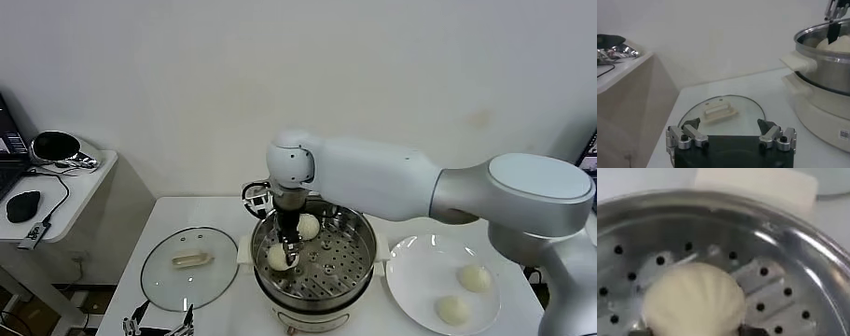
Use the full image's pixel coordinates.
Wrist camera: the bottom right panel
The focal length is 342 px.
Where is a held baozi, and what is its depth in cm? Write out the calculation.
Location: (693, 312)
Edges: (641, 314), (746, 314)
Apparent span = 746 - 641 = 105 px
Actual span ≈ 7.0 cm
Depth = focal length * actual span / apparent span = 342 * 7.0 / 105 = 22.8 cm
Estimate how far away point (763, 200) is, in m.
0.217
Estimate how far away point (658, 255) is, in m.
0.268
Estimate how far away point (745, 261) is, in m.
0.257
